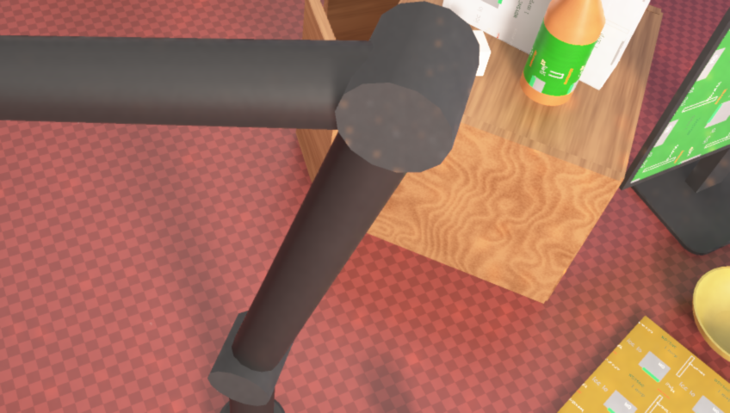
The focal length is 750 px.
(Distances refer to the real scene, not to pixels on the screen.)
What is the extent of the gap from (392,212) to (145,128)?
0.396m

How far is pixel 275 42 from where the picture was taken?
37.6 cm

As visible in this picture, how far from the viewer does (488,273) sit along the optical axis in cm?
99.6

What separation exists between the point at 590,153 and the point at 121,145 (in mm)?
648

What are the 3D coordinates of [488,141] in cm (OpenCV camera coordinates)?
(13.5, -7.1, 82.1)

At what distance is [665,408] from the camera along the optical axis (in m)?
0.917

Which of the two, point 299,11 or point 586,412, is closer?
point 586,412

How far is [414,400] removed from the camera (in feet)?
2.937

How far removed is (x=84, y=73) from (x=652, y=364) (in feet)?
2.660

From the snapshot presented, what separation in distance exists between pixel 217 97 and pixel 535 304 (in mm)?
718

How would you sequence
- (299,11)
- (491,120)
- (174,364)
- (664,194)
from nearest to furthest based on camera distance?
1. (491,120)
2. (174,364)
3. (664,194)
4. (299,11)

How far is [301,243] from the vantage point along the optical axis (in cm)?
48.4

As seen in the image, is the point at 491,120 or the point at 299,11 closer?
the point at 491,120

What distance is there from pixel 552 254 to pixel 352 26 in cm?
43.9

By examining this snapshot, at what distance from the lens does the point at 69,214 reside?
99.3cm

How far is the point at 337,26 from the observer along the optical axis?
107.8 cm

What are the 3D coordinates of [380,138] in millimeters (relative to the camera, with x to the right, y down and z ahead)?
(8, -34, 368)

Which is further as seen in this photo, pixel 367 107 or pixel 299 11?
pixel 299 11

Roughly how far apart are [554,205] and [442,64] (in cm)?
53.5

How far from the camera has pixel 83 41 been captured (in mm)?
384

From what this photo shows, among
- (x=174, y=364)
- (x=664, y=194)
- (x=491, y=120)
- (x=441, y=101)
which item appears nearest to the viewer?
(x=441, y=101)

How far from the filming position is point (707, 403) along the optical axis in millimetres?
928

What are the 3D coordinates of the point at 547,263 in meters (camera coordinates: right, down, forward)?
(0.227, 0.071, 0.936)
